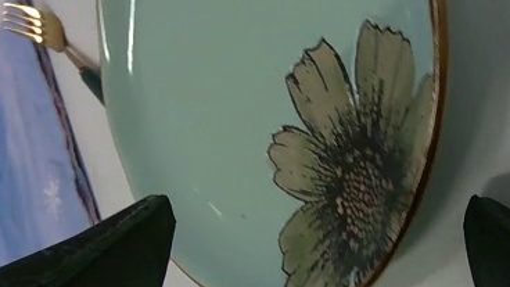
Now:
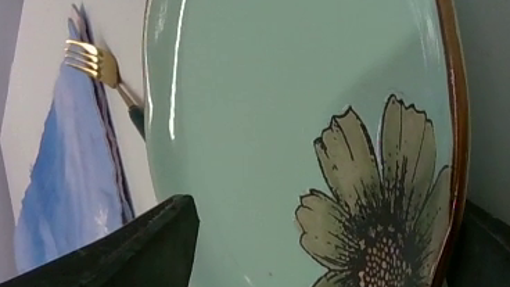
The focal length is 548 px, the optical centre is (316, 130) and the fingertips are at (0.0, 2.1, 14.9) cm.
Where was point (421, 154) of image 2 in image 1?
[399, 74]
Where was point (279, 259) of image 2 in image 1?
[252, 199]
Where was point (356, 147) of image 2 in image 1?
[330, 78]
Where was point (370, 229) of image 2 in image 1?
[347, 155]
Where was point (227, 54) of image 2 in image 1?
[189, 2]
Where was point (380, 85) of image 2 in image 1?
[353, 12]
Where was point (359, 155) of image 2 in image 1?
[334, 85]
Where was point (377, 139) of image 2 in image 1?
[352, 67]
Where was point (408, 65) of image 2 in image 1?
out of view
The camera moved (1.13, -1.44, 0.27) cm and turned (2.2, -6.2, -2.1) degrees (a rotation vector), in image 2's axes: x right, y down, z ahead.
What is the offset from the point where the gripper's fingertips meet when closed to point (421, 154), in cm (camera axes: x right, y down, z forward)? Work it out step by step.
Match in image 1: (399, 74)
Lens distortion: small
Without the rotation = (399, 74) rotated by (-2.2, 6.2, 2.1) degrees = (462, 98)
Disparity in y = 98 − 154 = -56 px
Pixels from centre = 98 − 130 = -32 px
Depth = (focal length × move down − pixels from centre × move ahead) ÷ disparity = (548 × (-1.44) − (-32) × 0.27) ÷ (-56) = (-789.12 − (-8.64)) ÷ (-56) = -780.48 ÷ (-56) = 13.9 cm
Right of the camera = (x − centre x) × depth ÷ focal length = (421 − 316) × 13.9 ÷ 548 = 2.7 cm
Down from the camera = (y − centre y) × depth ÷ focal length = (154 − 130) × 13.9 ÷ 548 = 0.6 cm
From the fingertips = (right, down, depth) − fingertips = (2.7, 0.6, 13.9) − (0.0, 2.1, 14.9) = (2.7, -1.5, -1.0) cm
Would the fingertips close on that exact spot? maybe
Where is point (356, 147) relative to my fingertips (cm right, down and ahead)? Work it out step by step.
Match in image 1: (330, 78)
Lens distortion: small
Without the rotation = (330, 78) rotated by (-2.2, 6.2, 2.1) degrees = (391, 100)
Disparity in y = 100 − 147 = -47 px
Pixels from centre = 100 − 130 = -30 px
Depth = (focal length × move down − pixels from centre × move ahead) ÷ disparity = (548 × (-1.44) − (-30) × 0.27) ÷ (-47) = (-789.12 − (-8.1)) ÷ (-47) = -781.02 ÷ (-47) = 16.6 cm
Right of the camera = (x − centre x) × depth ÷ focal length = (356 − 316) × 16.6 ÷ 548 = 1.2 cm
Down from the camera = (y − centre y) × depth ÷ focal length = (147 − 130) × 16.6 ÷ 548 = 0.5 cm
From the fingertips = (right, down, depth) − fingertips = (1.2, 0.5, 16.6) − (0.0, 2.1, 14.9) = (1.2, -1.6, 1.7) cm
Would the fingertips close on that exact spot? no
